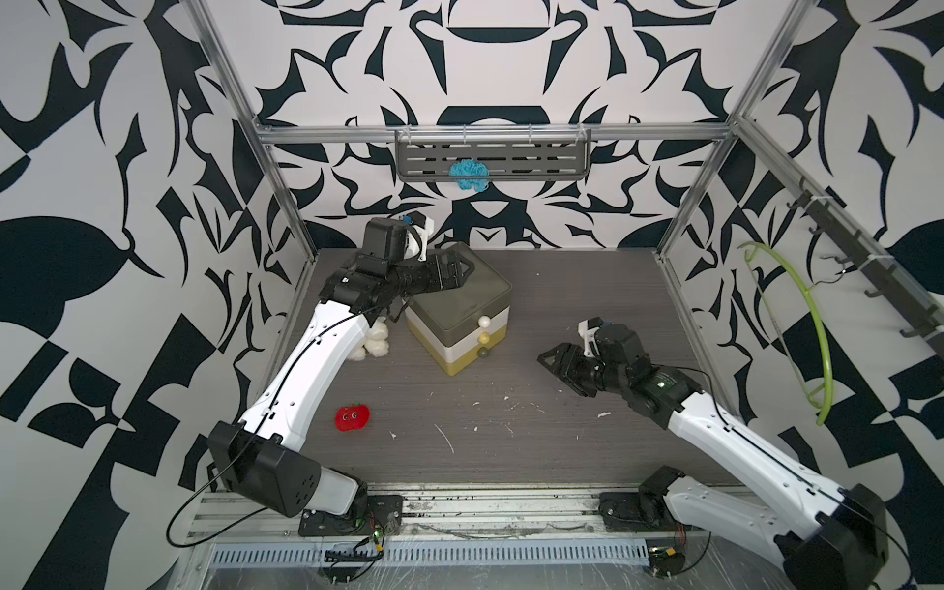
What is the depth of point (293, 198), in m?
1.107
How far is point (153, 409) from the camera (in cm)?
66.1
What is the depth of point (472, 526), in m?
0.742
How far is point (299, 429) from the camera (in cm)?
42.7
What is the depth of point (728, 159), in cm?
98.4
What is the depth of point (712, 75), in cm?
86.6
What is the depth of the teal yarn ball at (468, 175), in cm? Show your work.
Physical size ≈ 9.7 cm
Endpoints: (449, 175), (488, 175)
Size in the image = 488 − 449 = 39 px
Focal length ≈ 370 px
Distance from the camera = focal length × physical size / size in the image = 370 × 9.7 / 39 = 92.0 cm
